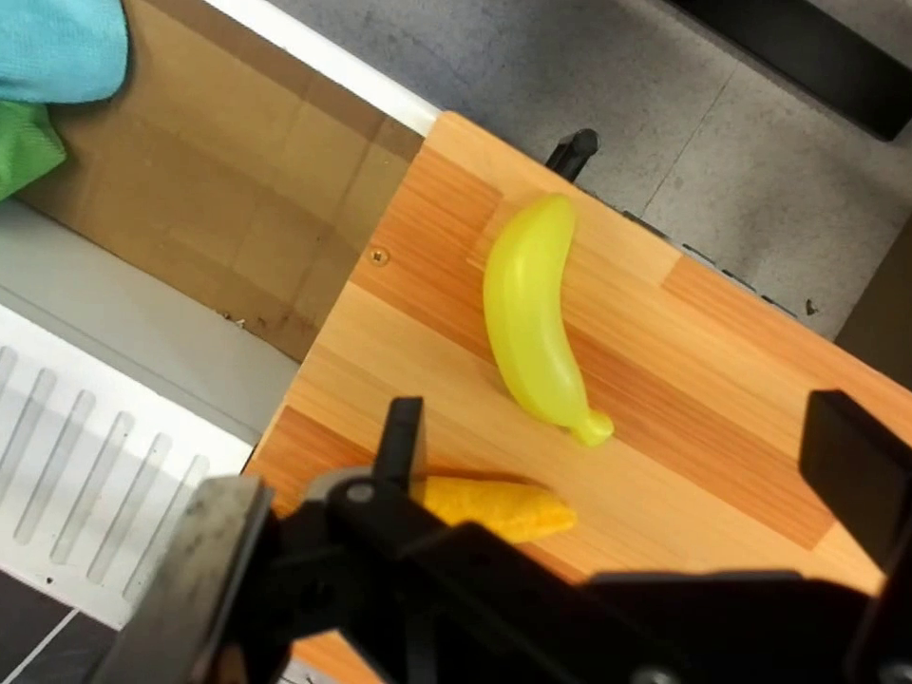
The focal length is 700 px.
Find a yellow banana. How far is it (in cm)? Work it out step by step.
Position in the image: (525, 262)
Edge pixels: (520, 212), (558, 425)
Size in pixels = sqrt((558 - 520)^2 + (425 - 212)^2) = 216 px
True size ≈ 8.2 cm
Depth = focal length * true size / size in pixels = 700 * 8.2 / 216 = 26.6 cm
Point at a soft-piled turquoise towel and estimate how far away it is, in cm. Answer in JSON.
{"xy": [28, 50], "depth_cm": 31.5}
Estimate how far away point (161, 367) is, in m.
0.316
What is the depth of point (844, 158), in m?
0.817
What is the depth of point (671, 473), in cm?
29.4
